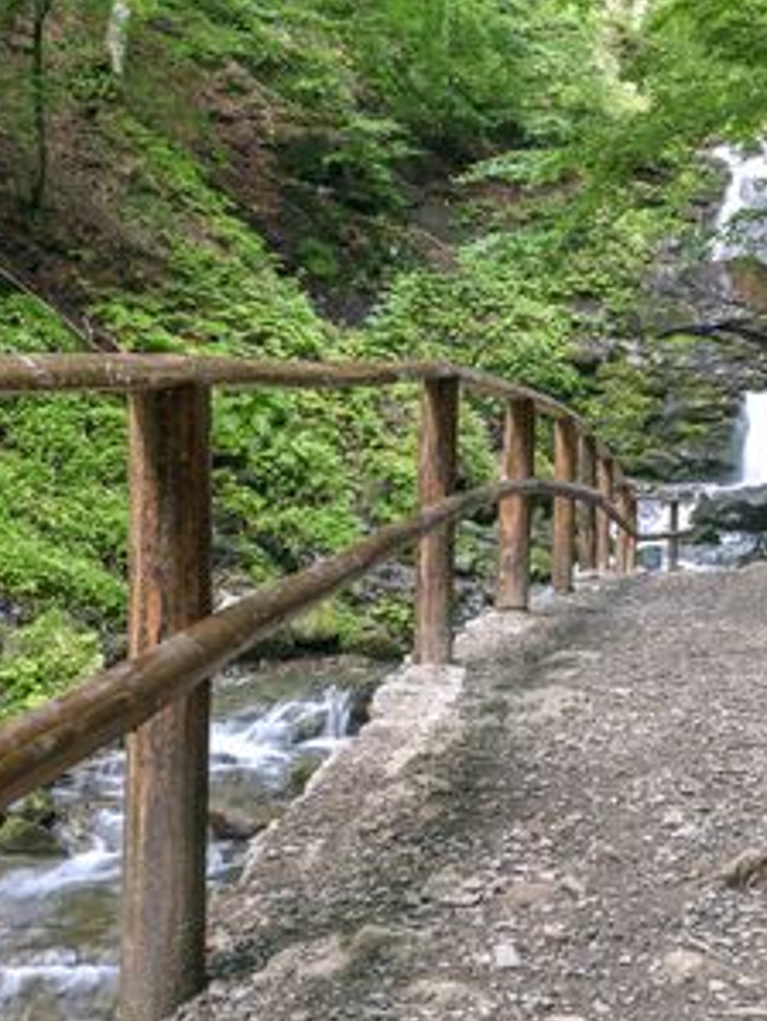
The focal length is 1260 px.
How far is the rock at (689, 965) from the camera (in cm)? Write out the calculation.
Endpoints: (652, 973), (716, 961)
Actual size: about 11.2 cm
Size in pixels = sqrt((716 - 652)^2 + (973 - 961)^2) = 65 px
Distance = focal length * actual size / size in pixels = 1260 * 11.2 / 65 = 217.1 cm
